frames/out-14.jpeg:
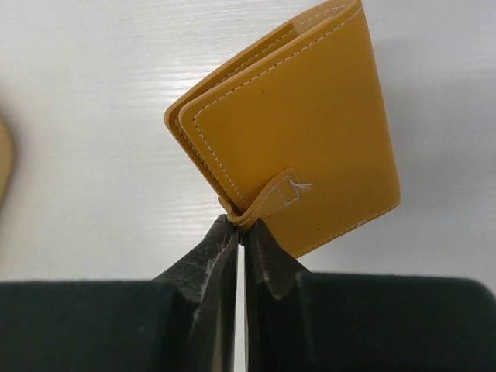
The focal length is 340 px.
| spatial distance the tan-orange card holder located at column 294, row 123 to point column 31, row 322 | 0.100 m |
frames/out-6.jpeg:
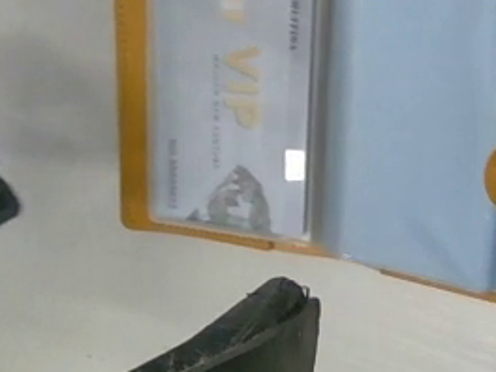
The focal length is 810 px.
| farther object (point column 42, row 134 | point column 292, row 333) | point column 42, row 134 |
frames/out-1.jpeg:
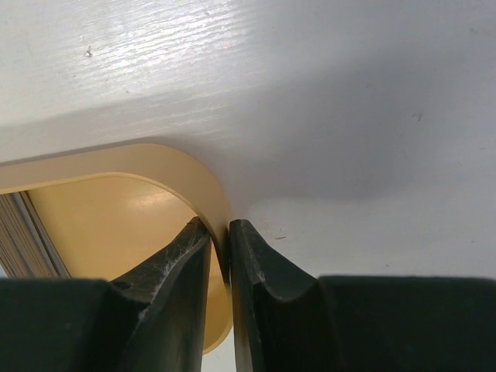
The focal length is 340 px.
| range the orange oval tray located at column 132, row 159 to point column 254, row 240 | 0.067 m |
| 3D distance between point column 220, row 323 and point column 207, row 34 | 0.126 m |
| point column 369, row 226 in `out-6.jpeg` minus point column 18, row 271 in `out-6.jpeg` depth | -0.137 m |
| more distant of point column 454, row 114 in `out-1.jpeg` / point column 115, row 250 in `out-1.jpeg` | point column 115, row 250 in `out-1.jpeg` |
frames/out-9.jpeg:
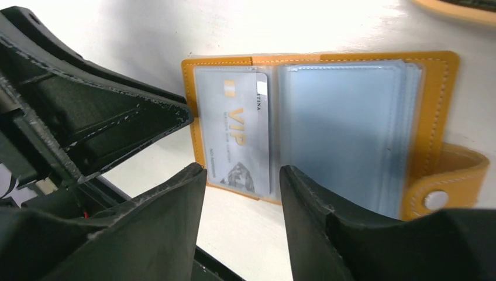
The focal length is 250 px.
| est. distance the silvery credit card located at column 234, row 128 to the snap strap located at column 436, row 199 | 0.117 m |
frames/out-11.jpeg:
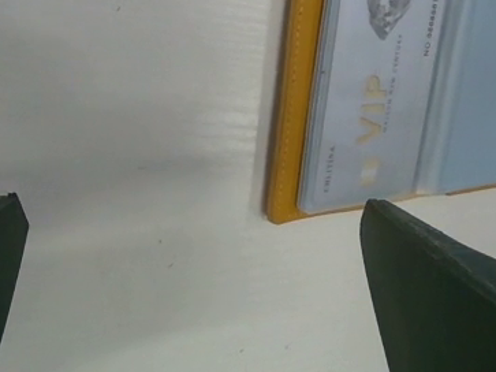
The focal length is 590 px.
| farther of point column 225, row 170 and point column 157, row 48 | point column 225, row 170 |
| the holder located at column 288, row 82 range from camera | 0.209 m |
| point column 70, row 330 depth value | 0.203 m |
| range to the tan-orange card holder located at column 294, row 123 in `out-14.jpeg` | 0.117 m |
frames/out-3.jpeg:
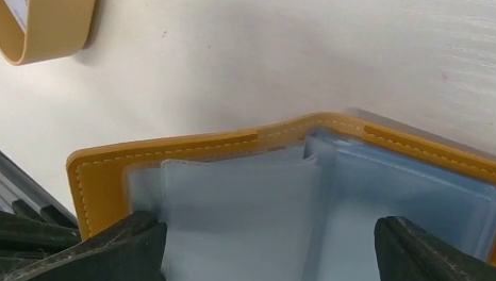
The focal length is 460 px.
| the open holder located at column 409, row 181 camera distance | 0.142 m |
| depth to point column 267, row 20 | 0.194 m |
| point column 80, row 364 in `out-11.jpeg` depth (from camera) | 0.210 m |
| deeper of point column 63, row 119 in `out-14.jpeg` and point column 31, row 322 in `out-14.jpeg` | point column 63, row 119 in `out-14.jpeg` |
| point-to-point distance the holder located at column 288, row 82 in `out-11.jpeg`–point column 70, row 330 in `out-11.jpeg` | 0.114 m |
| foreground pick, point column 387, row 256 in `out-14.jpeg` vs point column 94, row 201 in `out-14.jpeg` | point column 387, row 256 in `out-14.jpeg` |
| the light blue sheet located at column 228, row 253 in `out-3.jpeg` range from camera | 0.161 m |
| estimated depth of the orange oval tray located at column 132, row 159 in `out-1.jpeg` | 0.142 m |
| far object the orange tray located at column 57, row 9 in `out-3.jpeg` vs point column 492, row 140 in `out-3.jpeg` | the orange tray located at column 57, row 9 in `out-3.jpeg` |
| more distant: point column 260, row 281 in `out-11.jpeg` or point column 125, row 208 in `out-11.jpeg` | point column 260, row 281 in `out-11.jpeg` |
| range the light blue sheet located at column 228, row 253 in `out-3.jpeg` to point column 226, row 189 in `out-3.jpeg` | 0.028 m |
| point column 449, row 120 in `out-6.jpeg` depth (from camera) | 0.235 m |
